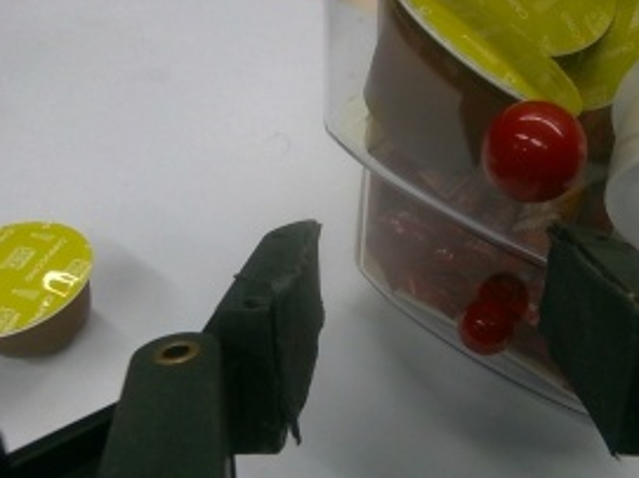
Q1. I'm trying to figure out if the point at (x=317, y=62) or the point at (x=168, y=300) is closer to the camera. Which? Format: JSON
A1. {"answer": "point at (x=168, y=300)"}

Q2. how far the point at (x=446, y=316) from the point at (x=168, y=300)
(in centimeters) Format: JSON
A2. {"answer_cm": 12.2}

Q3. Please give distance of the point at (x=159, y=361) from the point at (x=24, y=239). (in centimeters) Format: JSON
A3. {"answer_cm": 16.8}

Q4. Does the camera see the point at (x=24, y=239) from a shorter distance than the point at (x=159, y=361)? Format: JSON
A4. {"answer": false}

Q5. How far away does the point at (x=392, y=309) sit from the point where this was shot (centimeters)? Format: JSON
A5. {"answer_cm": 22.9}

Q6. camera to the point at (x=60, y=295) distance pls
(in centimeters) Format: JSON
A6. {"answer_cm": 19.2}

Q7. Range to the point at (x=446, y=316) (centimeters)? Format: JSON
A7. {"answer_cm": 18.5}

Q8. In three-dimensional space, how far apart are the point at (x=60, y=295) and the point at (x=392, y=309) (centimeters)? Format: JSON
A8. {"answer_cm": 12.9}

